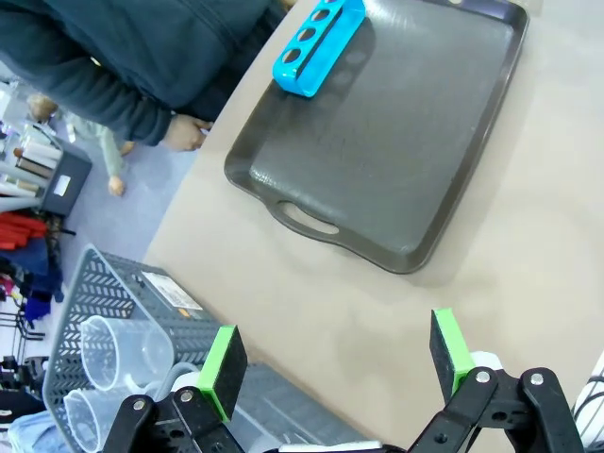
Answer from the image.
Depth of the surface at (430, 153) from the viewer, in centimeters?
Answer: 35.7 cm
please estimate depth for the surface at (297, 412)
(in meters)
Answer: 0.306 m
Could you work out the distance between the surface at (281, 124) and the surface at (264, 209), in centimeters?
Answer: 12.0 cm
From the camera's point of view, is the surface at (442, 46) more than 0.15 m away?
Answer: yes
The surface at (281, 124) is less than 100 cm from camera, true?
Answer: yes
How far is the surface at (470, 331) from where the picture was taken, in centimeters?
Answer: 30.6 cm
